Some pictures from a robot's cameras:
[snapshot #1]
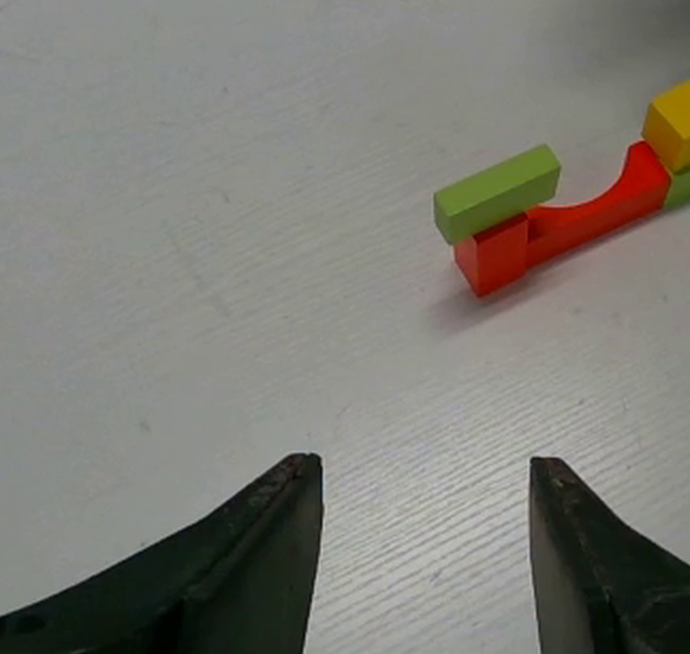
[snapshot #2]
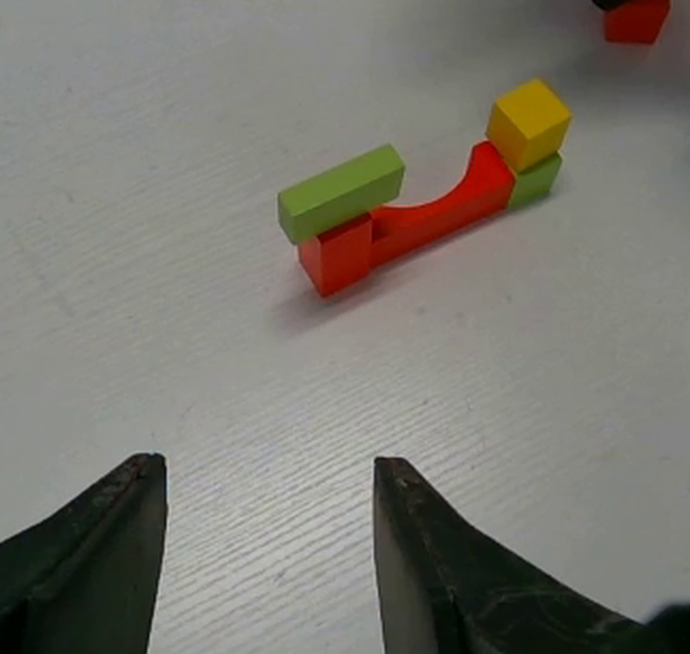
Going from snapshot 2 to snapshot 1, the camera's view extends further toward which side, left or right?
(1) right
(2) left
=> (2)
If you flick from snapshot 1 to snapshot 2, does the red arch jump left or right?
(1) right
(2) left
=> (2)
